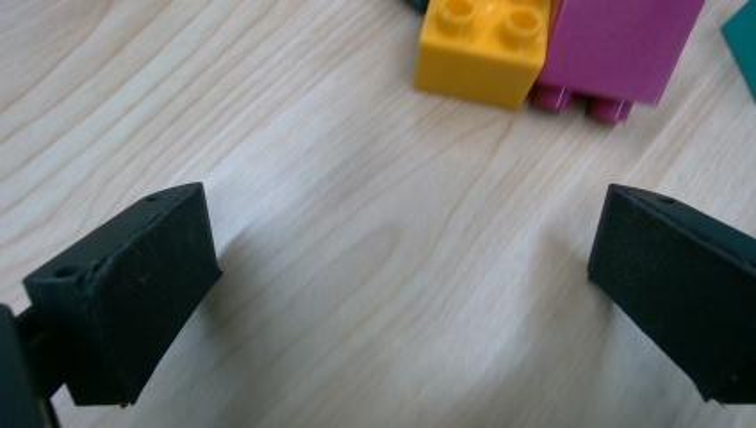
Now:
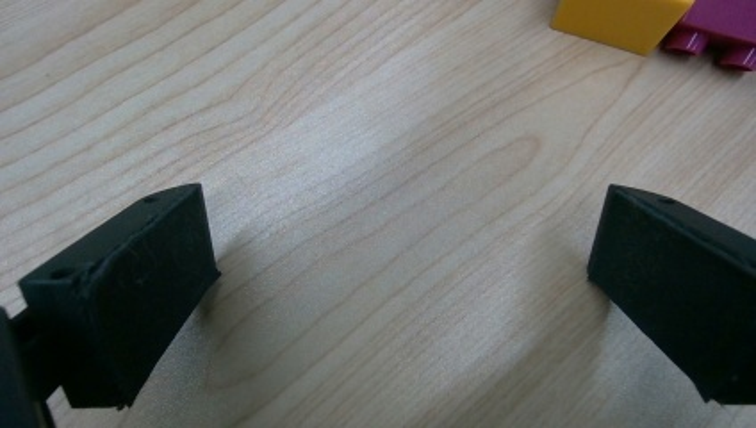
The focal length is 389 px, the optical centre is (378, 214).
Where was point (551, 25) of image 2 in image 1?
[415, 86]
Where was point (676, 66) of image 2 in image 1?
[547, 121]
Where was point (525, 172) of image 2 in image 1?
[383, 271]
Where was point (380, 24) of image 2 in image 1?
[223, 107]
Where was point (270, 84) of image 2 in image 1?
[94, 197]
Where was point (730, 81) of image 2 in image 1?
[602, 133]
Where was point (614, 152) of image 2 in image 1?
[482, 233]
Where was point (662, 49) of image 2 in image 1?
[531, 103]
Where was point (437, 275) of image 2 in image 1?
[282, 415]
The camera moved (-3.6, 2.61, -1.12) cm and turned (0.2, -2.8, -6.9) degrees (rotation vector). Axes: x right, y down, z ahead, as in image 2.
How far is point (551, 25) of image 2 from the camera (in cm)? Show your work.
In image 1: (415, 86)
Lens distortion: small
With the camera's turn undone = (415, 86) rotated by (-0.2, 2.8, 6.9) degrees = (449, 93)
Disparity in x = 449 - 551 = -102 px
Pixels from centre = 449 - 378 = 71 px
Depth = (focal length * move right - pixels from centre * move ahead) / disparity = (389 * (-3.6) - 71 * (-1.12)) / (-102) = (-1400.4 - (-79.52)) / (-102) = -1320.88 / (-102) = 12.9 cm
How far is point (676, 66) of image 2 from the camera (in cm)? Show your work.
In image 1: (547, 121)
Lens distortion: small
With the camera's turn undone = (547, 121) rotated by (-0.2, 2.8, 6.9) degrees = (580, 143)
Disparity in x = 580 - 676 = -96 px
Pixels from centre = 580 - 378 = 202 px
Depth = (focal length * move right - pixels from centre * move ahead) / disparity = (389 * (-3.6) - 202 * (-1.12)) / (-96) = (-1400.4 - (-226.24)) / (-96) = -1174.16 / (-96) = 12.2 cm
